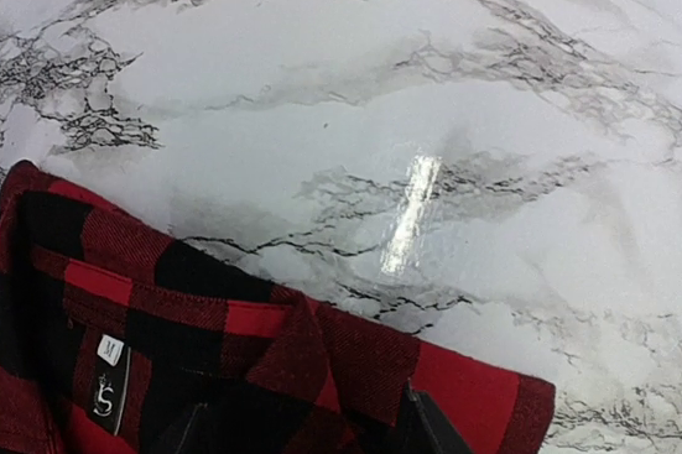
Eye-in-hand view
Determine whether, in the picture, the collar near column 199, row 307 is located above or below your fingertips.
above
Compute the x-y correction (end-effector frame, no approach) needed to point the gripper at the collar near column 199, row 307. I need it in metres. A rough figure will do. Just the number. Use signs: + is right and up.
[-0.03, 0.01]
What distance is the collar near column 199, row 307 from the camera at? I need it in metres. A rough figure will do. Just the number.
0.12
